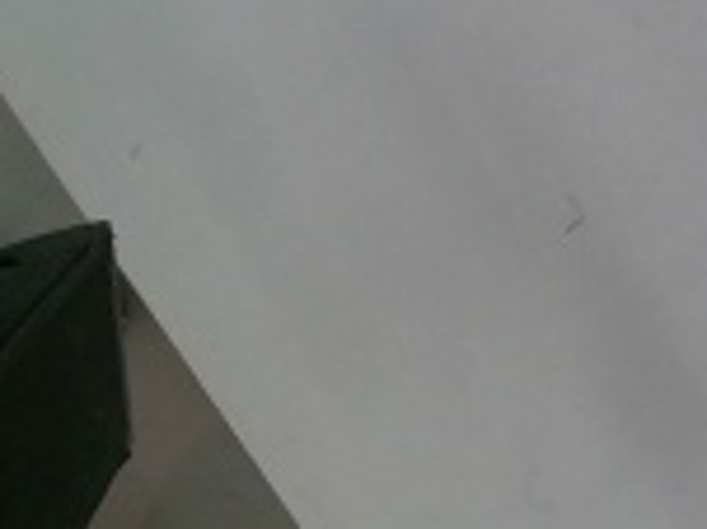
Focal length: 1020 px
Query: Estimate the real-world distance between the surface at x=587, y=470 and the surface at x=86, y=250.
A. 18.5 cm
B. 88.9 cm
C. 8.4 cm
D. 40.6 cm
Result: A
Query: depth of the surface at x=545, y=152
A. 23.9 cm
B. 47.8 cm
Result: A
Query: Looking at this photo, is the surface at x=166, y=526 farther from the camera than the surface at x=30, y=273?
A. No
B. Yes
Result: B
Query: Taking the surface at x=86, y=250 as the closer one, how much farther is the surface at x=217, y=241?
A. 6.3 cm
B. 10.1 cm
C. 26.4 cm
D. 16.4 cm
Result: D
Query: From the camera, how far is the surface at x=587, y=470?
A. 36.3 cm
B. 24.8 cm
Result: B
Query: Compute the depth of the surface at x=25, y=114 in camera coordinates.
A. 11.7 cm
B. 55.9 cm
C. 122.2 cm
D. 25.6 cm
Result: D
